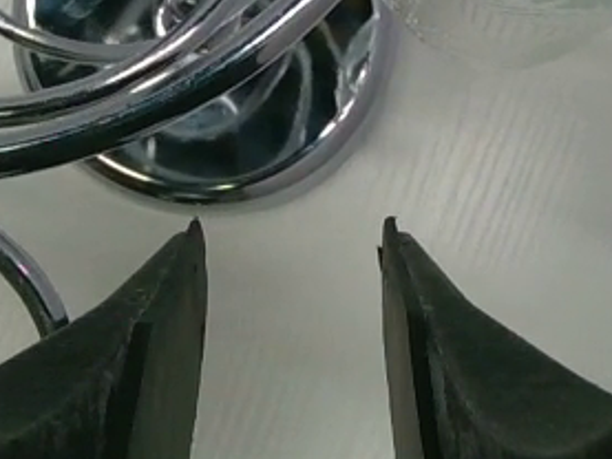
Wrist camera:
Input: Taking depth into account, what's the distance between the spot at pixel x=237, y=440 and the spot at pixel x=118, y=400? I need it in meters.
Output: approximately 0.251m
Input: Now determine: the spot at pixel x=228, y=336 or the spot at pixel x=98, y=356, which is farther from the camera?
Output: the spot at pixel x=228, y=336
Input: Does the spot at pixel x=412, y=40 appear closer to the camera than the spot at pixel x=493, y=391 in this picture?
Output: no
